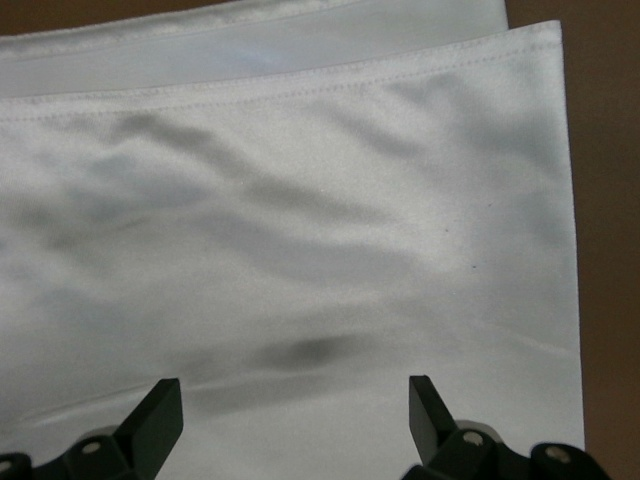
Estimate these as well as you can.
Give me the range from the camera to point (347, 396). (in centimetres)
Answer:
It's roughly 20.3 cm from the lens.
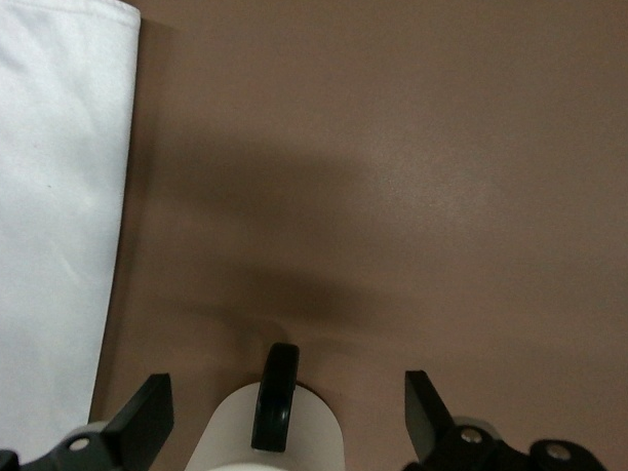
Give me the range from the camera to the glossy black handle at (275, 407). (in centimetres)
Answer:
It's roughly 18.7 cm from the lens.
